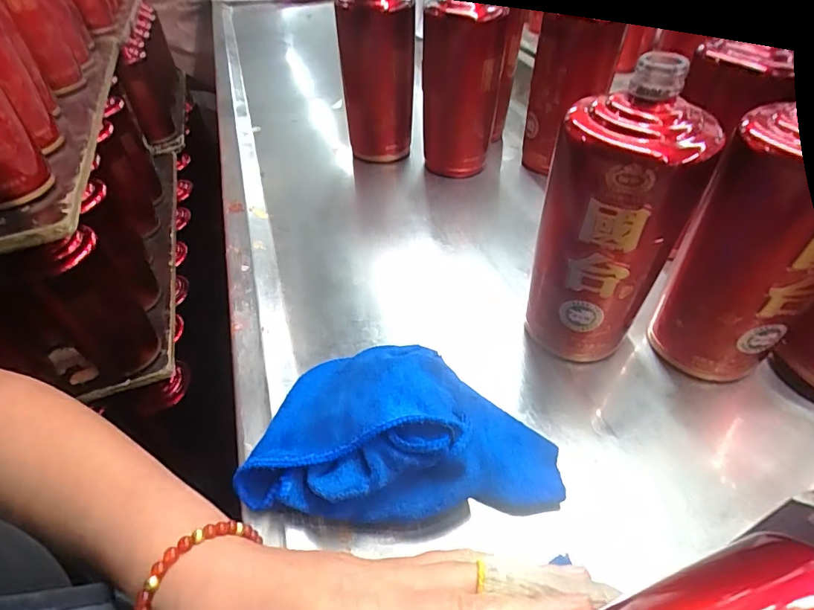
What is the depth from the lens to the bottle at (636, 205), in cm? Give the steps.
Edge pixels: (684, 56), (538, 345)
Actual size across the line of sight ≈ 20.2 cm
Size in pixels = √((684 − 538)² + (345 − 56)²) = 324 px
Focal length ≈ 470 px
Depth = focal length × actual size / size in pixels = 470 × 20.2 / 324 = 29.3 cm
